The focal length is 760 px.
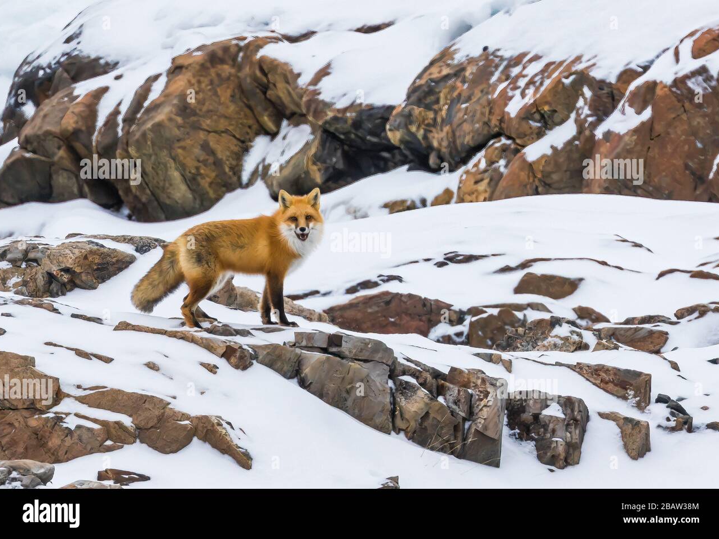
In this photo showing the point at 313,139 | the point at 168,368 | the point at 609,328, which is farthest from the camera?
the point at 313,139

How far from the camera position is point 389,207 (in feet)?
102

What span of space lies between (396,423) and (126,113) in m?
34.3

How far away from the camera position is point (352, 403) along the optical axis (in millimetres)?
7477

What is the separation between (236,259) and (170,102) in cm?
2996

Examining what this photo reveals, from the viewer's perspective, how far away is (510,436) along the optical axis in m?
8.02

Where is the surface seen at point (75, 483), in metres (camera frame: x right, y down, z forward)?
(-1.90, 1.43, 5.07)

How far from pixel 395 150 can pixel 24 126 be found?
2094 cm

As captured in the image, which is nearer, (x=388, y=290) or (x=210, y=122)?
(x=388, y=290)

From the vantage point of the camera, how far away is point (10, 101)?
49230 mm

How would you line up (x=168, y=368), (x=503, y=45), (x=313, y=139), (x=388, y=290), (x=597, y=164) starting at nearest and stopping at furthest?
(x=168, y=368), (x=388, y=290), (x=597, y=164), (x=503, y=45), (x=313, y=139)

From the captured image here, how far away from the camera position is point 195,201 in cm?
3792

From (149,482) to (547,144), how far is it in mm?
22105

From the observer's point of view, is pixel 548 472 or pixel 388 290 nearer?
pixel 548 472

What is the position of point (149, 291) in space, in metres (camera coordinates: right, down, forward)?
(-2.40, 0.25, 8.65)

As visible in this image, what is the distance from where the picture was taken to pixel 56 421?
5.98 m

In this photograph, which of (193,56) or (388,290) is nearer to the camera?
(388,290)

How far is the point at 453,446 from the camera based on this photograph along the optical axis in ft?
24.4

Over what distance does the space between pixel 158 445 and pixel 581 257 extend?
1093 centimetres

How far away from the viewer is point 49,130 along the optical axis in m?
38.3

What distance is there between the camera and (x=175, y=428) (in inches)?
241

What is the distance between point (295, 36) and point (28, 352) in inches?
1452

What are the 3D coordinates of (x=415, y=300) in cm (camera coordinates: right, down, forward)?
(103, 56, 1384)
